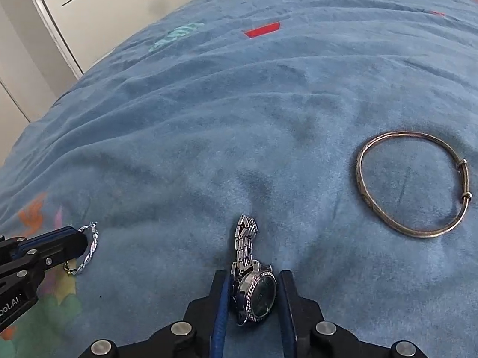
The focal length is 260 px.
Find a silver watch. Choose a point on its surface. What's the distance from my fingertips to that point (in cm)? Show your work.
Where the fingertips would meet: at (255, 283), depth: about 12.9 cm
Silver watch: at (255, 284), depth: about 10.6 cm
Ahead = object depth - fingertip depth = 10.6 - 12.9 = -2.3 cm
Right of the fingertips: about 0.0 cm
Down from the fingertips: about -0.6 cm
Straight-line distance = sqrt(ahead^2 + right^2 + down^2) = sqrt((-2.3)^2 + 0.0^2 + (-0.6)^2) = 2.4 cm
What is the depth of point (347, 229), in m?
0.119
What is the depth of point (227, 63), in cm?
22.0
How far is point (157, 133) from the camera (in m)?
0.185
